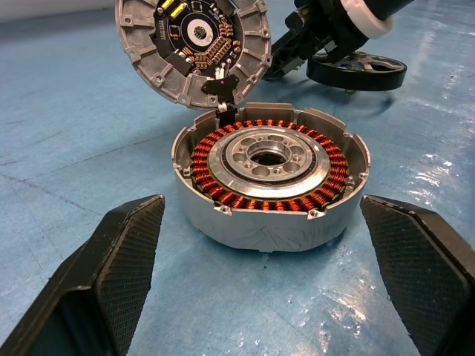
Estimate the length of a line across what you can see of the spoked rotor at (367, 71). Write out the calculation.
Real size ≈ 8.2 cm
Edges: (306, 71), (406, 71)
Apparent size = 406 − 306 = 100 px
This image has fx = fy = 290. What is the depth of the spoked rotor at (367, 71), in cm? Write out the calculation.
Depth = focal length × real size / apparent size = 290 × 8.2 / 100 = 23.8 cm
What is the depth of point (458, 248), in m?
0.064
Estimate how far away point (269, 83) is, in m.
0.282
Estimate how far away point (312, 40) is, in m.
0.232
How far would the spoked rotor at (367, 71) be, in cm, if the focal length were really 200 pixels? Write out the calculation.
Depth = focal length × real size / apparent size = 200 × 8.2 / 100 = 16.4 cm
